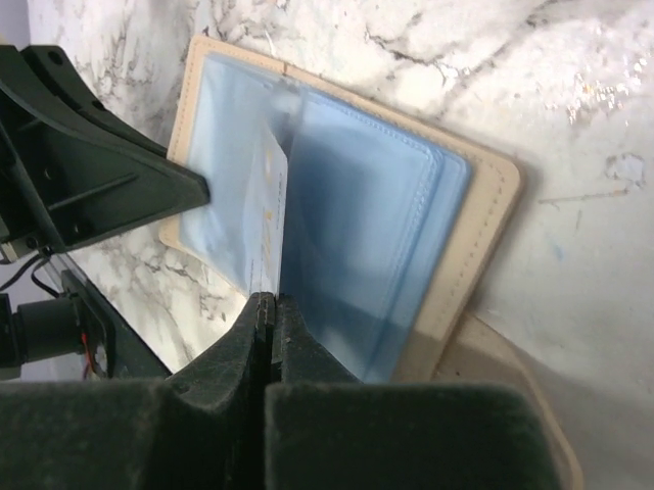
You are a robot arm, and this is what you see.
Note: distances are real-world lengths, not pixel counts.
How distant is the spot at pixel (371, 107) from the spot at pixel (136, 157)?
120 millimetres or so.
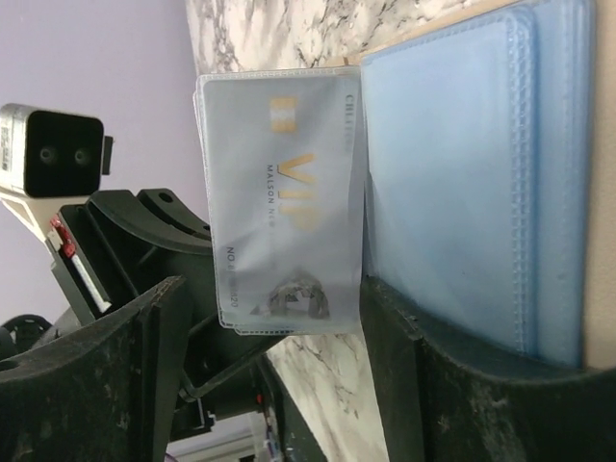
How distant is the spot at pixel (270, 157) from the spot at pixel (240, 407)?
415 millimetres or so.
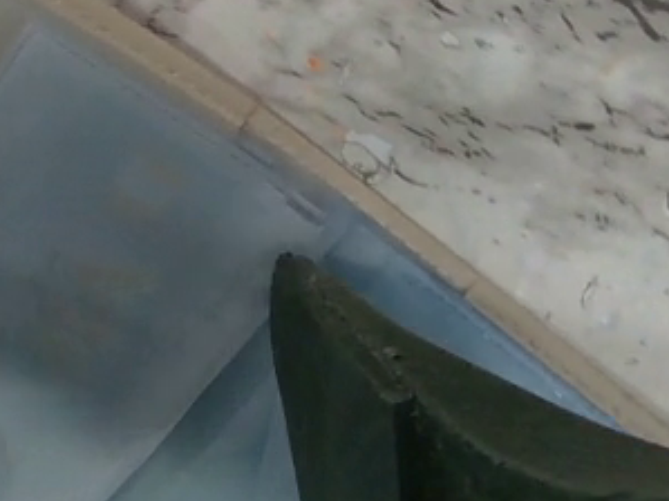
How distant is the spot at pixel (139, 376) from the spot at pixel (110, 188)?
34 millimetres or so.
